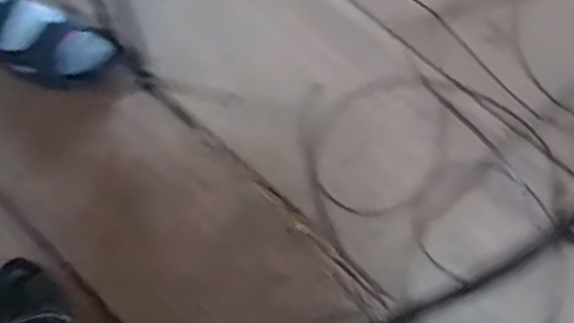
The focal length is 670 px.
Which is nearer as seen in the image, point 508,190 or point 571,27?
point 508,190

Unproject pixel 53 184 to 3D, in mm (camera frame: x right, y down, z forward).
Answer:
(-330, 33, 999)

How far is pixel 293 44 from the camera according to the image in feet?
3.31

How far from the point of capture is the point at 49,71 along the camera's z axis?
1.03 metres

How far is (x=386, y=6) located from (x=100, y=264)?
22.40 inches

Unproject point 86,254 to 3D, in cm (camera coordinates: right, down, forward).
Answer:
(-28.1, 13.1, 98.1)

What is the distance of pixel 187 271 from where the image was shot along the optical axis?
97.6 cm

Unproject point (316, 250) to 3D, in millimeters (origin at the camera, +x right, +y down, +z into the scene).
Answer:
(42, 127, 952)

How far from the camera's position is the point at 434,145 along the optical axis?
95.0cm

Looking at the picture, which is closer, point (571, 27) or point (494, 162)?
point (494, 162)

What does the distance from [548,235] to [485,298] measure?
0.12 m

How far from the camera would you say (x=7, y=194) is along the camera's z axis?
3.268 ft

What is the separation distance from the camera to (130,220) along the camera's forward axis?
39.15 inches

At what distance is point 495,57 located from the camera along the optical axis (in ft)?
3.37

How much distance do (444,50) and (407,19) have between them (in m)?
0.08

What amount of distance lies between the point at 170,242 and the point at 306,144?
0.24m

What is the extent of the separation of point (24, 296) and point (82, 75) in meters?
0.33

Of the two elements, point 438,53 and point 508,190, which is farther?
point 438,53

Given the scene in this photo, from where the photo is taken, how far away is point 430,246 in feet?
3.00

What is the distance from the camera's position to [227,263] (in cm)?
97.3

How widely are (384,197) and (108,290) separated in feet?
1.35
